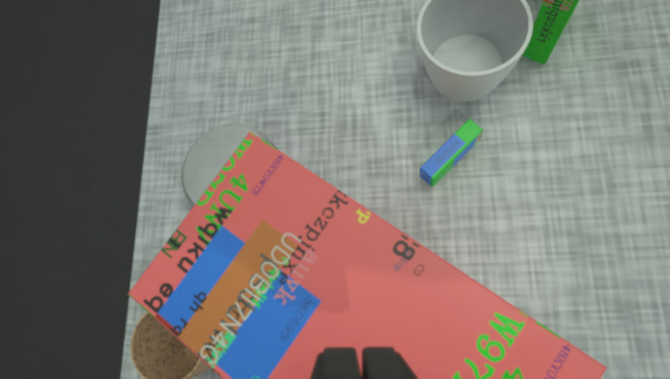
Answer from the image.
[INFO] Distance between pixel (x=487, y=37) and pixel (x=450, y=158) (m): 0.119
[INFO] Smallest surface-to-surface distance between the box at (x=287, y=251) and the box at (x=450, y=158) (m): 0.069
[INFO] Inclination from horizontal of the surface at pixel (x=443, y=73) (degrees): 85
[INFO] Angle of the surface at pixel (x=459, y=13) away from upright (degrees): 10
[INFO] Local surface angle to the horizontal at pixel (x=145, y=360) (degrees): 87
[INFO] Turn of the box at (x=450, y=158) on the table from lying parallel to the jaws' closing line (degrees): 43
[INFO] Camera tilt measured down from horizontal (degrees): 72
